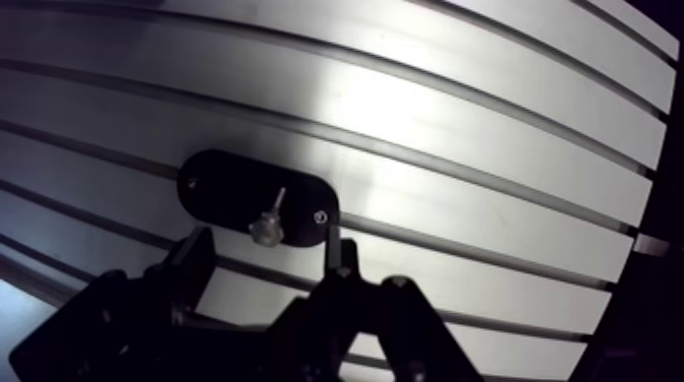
From the camera, how far is the spot at pixel (x=496, y=340), in meters? Reply in plain English.
From the viewpoint of this photo, the spot at pixel (x=496, y=340) is 0.269 m away.

Estimate depth: the spot at pixel (x=174, y=230). Use meters. Reply in plain English.
The picture puts the spot at pixel (x=174, y=230) at a depth of 0.246 m.

Of the spot at pixel (x=593, y=325) and the spot at pixel (x=21, y=118), which lies nearer to the camera? Reply in plain English.
Depth-wise, of the spot at pixel (x=593, y=325) and the spot at pixel (x=21, y=118), the nearer is the spot at pixel (x=21, y=118).

Is the spot at pixel (x=662, y=92) in excess of 0.1 m from the lens? True or false?
true

Tell me the distance between the camera and the spot at pixel (x=121, y=126). Use meters. Reply in plain English.
The distance between the lens and the spot at pixel (x=121, y=126) is 0.231 m.

depth from camera for the spot at pixel (x=646, y=91)
Use meters. Reply in plain English.
The depth of the spot at pixel (x=646, y=91) is 0.227 m.

